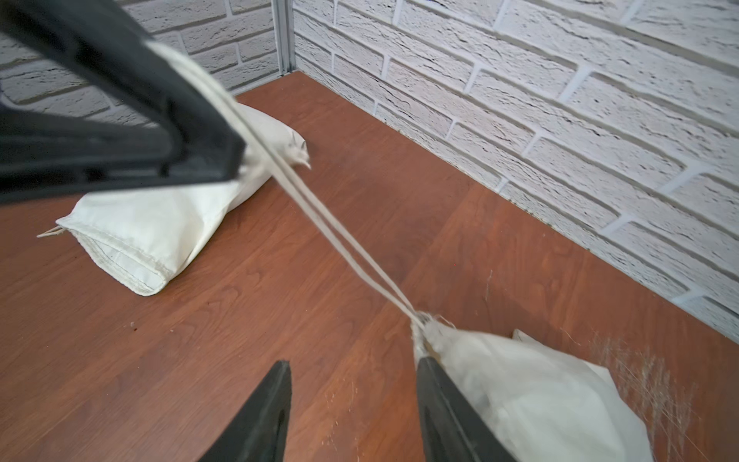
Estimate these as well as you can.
What is the depth value of the larger cream bag @ <161, 225>? Answer in mm. Answer in JSON. -> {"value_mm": 333}
How far into the scene is the surface at <368, 287>, counting from the camera? Answer in mm. Answer in JSON. -> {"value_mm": 362}
At what distance from the camera does the surface at <144, 89> appear? Answer in mm. Answer in JSON. -> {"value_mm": 61}
Tell me if the surface at <264, 205> is farther away than the surface at <465, 190>. Answer in JSON. -> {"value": false}
